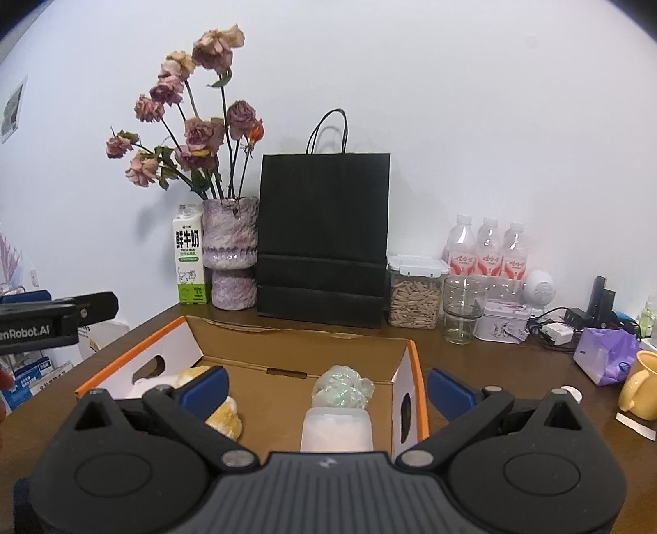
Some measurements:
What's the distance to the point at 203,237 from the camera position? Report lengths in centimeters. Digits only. 61.0
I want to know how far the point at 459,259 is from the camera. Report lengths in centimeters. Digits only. 56.8
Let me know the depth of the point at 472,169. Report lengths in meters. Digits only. 0.557
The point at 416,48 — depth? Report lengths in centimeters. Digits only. 49.0
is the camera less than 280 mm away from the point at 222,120 No.
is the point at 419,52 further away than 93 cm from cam No.
